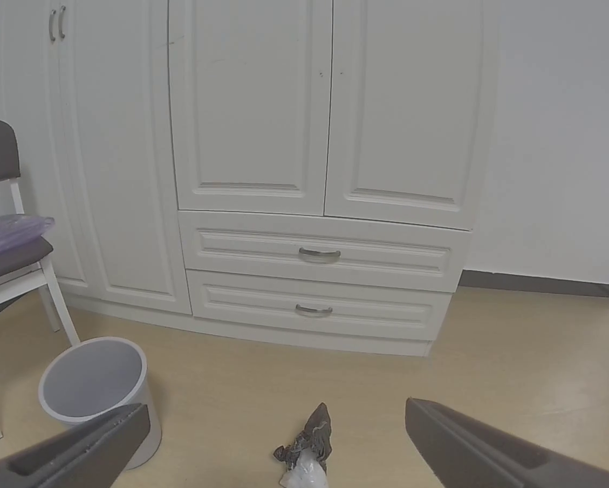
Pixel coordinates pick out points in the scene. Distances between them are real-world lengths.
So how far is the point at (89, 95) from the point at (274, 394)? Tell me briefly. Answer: Roughly 1007 millimetres in a straight line.
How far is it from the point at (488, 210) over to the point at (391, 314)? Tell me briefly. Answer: approx 818 millimetres
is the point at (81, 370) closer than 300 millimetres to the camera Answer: no
